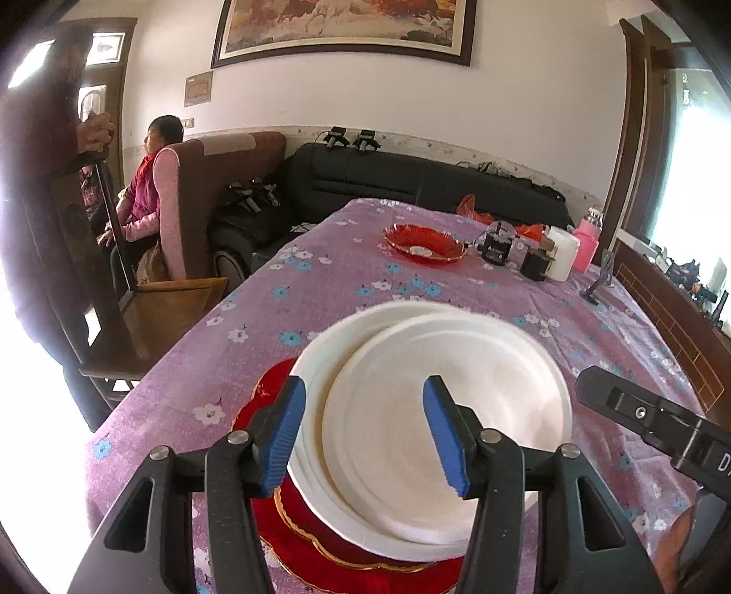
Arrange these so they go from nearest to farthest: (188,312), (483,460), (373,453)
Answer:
(483,460) < (373,453) < (188,312)

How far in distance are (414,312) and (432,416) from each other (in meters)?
0.085

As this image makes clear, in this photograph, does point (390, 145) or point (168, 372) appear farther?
point (390, 145)

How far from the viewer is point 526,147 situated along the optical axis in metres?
1.404

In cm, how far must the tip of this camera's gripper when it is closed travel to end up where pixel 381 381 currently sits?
2.3

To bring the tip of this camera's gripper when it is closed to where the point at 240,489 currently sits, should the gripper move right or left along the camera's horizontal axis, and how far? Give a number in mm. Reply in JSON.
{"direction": "left", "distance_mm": 31}

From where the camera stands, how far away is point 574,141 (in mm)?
1262

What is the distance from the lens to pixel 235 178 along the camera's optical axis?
4.135 ft

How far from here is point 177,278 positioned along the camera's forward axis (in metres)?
1.239

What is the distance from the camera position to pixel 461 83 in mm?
1269

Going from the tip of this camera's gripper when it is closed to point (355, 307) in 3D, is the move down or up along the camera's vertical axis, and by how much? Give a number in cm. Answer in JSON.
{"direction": "up", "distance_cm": 3.5}

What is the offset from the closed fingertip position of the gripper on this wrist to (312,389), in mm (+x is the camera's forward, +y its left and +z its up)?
(9, 27, -7)

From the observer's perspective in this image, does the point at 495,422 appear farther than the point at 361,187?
No

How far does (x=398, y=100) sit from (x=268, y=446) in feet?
6.344

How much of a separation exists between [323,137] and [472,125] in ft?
3.201

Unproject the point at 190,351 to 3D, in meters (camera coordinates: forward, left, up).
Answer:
(0.242, 0.176, -0.044)

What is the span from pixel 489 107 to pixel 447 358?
1.899 metres

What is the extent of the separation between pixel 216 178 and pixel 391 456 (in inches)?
56.29

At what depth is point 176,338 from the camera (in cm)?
62.1

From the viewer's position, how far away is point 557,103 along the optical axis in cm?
115.4

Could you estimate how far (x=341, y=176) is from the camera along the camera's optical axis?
152.8cm

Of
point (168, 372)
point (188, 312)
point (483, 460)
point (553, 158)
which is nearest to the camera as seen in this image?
point (483, 460)

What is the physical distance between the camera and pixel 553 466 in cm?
6.1

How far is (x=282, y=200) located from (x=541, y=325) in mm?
1515

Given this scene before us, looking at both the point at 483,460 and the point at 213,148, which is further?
the point at 213,148

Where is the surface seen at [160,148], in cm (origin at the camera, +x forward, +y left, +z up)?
(100.8, 107.8, 84.1)

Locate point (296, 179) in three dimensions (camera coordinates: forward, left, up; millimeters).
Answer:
(1566, 420, 788)
